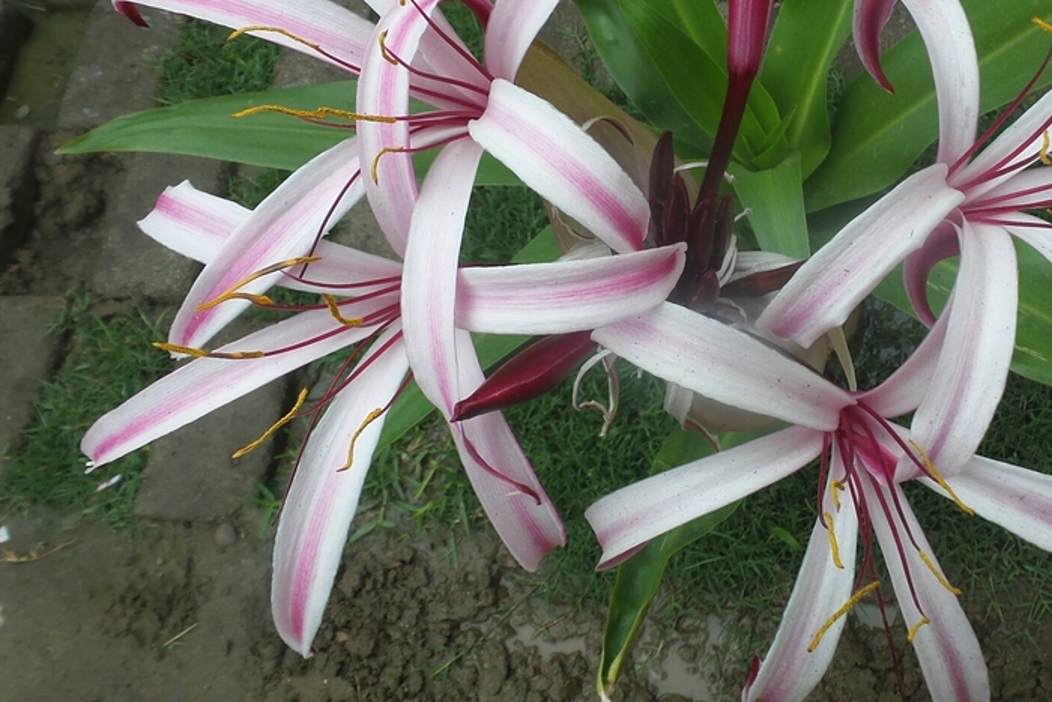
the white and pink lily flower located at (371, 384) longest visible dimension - 25.1 centimetres
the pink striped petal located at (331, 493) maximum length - 13.5 centimetres
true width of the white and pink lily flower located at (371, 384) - 16.7 centimetres
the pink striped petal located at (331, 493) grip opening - 2.7 centimetres
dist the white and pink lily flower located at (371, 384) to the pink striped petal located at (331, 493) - 4.7 centimetres
